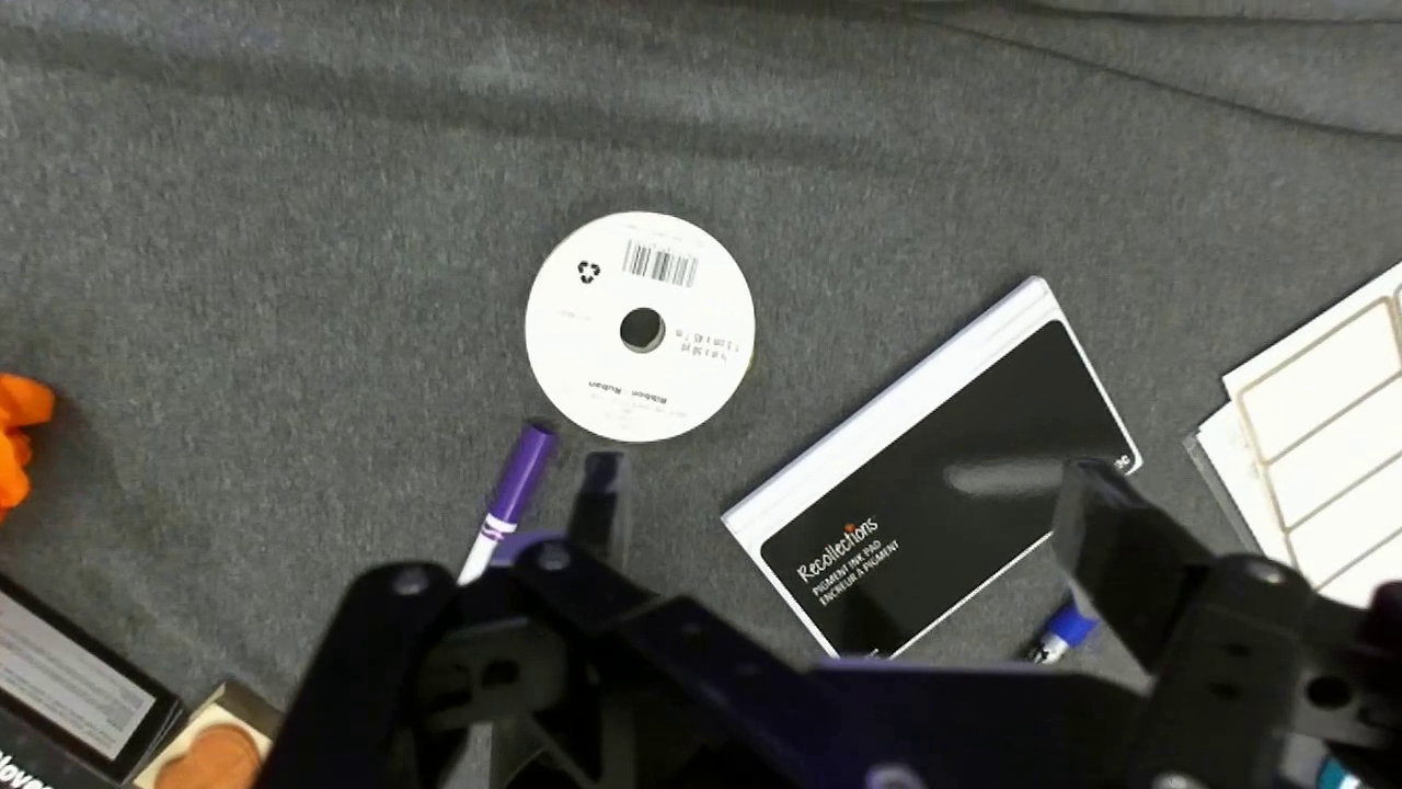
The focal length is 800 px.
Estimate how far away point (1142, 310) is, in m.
0.43
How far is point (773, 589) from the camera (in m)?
0.42
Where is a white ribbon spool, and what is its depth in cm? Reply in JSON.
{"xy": [641, 374], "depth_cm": 35.8}
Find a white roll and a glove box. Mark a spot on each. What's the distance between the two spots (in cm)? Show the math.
White roll: pixel (602, 342), depth ~ 35.1 cm
Glove box: pixel (66, 701), depth ~ 33.3 cm
Gap in the image plane ~ 26.6 cm
Depth gap = 35.1 - 33.3 = 1.8 cm
Straight-line distance = sqrt(gap in the image plane**2 + depth gap**2) = sqrt(26.6**2 + 1.8**2) = 26.7 cm
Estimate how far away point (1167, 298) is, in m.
0.43
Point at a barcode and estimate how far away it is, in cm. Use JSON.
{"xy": [658, 264], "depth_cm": 34.6}
